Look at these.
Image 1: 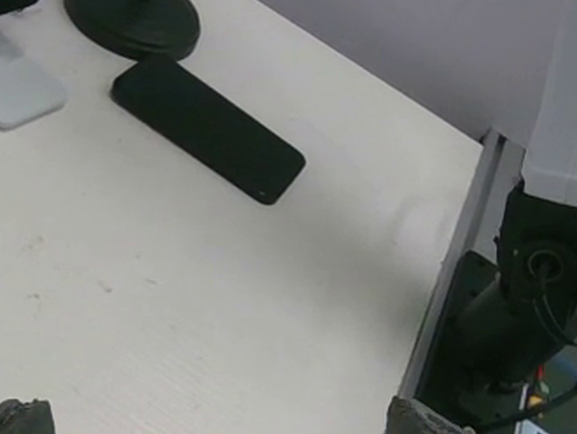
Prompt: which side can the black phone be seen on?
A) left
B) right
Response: A

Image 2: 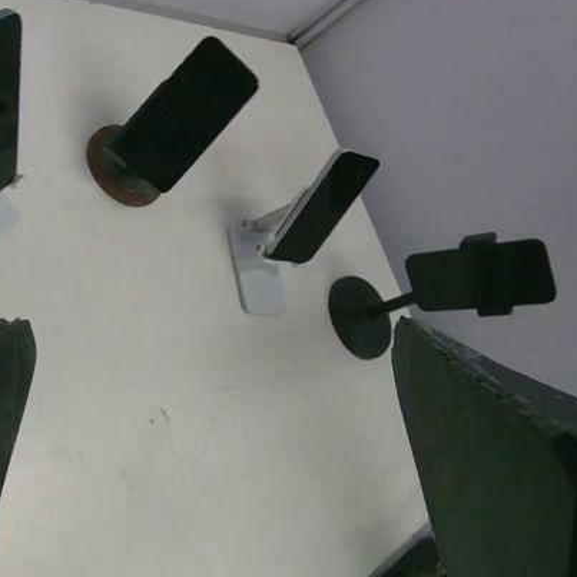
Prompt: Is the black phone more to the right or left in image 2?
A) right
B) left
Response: B

